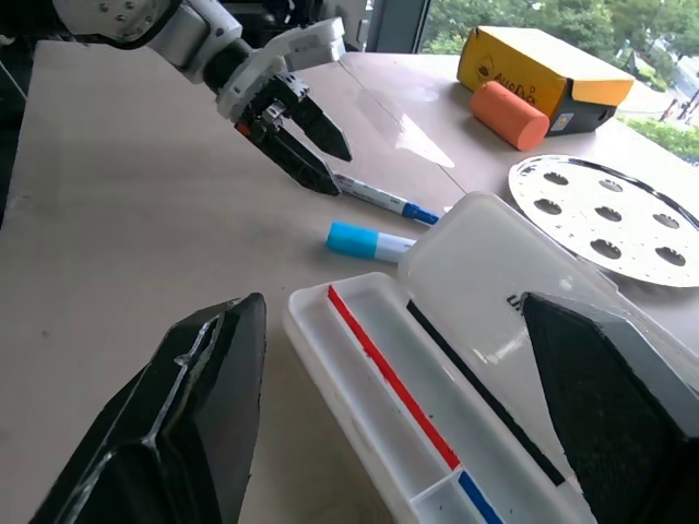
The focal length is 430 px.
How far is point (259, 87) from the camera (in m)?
0.314
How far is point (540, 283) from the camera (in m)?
0.243
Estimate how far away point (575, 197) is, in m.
0.423
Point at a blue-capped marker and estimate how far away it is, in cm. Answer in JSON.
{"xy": [347, 239], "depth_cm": 31.2}
